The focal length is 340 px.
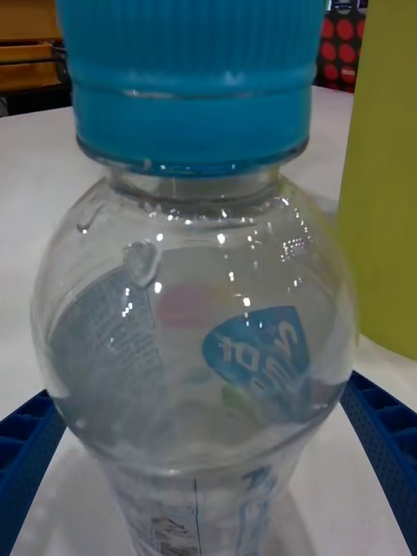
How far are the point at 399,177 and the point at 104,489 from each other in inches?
9.49

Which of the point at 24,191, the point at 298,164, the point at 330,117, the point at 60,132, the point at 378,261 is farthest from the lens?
the point at 330,117

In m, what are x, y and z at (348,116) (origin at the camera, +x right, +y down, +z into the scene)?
(0.326, -0.371, 0.765)

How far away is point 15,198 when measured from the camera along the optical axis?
0.461 metres

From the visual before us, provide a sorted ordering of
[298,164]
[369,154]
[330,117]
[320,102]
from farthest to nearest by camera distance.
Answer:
[320,102] → [330,117] → [298,164] → [369,154]

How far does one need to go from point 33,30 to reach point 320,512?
1.458 m

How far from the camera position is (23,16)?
1.072 m

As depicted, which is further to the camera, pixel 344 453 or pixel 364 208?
pixel 364 208

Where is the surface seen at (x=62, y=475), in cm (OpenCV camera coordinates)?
(-7.9, 10.8, 18.7)

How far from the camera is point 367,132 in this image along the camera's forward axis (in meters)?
0.210

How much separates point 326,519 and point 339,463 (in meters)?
0.032

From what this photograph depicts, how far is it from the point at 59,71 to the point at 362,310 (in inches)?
49.87

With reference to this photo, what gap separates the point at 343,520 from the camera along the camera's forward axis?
0.172 m

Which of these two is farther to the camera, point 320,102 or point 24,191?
point 320,102

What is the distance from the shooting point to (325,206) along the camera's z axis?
0.440 meters

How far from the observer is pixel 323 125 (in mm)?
720

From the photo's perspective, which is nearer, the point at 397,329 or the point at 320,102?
the point at 397,329

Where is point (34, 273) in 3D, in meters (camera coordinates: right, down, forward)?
(-0.167, -0.007, 0.332)

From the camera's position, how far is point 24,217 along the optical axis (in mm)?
420

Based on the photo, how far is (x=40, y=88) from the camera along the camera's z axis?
3.609 ft

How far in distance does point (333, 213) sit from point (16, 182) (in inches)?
17.86

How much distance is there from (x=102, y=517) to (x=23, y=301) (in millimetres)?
197

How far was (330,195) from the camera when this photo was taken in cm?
46.2
